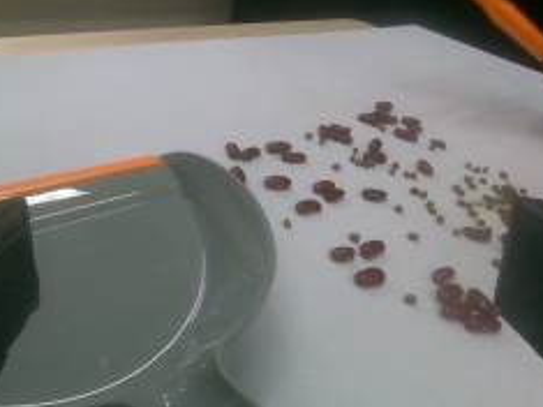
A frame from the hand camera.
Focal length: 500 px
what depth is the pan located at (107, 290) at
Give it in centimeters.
~19.5cm
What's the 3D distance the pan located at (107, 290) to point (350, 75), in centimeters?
~35.1cm
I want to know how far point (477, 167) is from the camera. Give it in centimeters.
~35.9cm
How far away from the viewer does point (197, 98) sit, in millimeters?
~368mm
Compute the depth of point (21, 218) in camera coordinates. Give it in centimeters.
~8.1cm
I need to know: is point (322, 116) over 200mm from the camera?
yep
